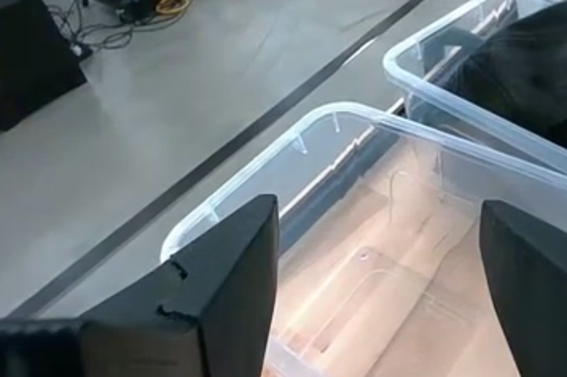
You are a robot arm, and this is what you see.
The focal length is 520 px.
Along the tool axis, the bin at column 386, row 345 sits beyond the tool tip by 22 cm.
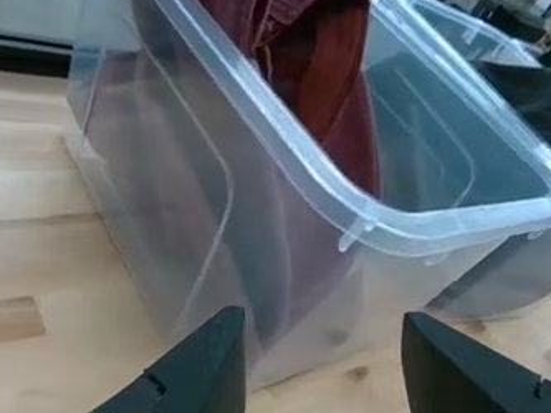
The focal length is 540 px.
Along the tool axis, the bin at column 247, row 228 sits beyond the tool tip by 10 cm.
